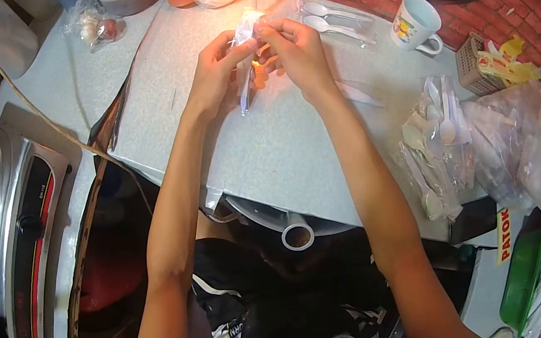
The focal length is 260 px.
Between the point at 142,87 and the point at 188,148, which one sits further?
the point at 142,87

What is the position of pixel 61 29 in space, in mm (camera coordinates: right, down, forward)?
(-465, -303, 357)

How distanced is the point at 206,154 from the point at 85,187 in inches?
9.42

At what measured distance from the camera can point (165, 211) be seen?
33.4cm

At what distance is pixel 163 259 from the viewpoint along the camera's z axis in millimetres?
322

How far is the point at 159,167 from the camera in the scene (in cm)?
38.7

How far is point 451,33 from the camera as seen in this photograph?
1.351 ft

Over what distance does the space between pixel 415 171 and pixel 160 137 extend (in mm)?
443

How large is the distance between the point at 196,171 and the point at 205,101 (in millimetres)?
103

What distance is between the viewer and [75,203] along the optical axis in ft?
1.179

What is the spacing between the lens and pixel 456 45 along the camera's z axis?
43.2 centimetres

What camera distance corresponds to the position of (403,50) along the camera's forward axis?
439mm

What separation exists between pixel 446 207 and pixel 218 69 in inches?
16.76

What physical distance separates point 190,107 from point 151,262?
0.232 m

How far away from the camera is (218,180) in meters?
0.389

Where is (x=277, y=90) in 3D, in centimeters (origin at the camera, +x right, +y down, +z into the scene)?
(1.3, -13.1, 41.3)

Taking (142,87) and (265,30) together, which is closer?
(265,30)

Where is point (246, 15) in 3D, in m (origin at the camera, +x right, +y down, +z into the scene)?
(-0.032, -0.225, 0.323)

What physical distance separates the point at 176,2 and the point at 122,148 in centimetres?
31.6

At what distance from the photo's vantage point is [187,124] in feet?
1.073
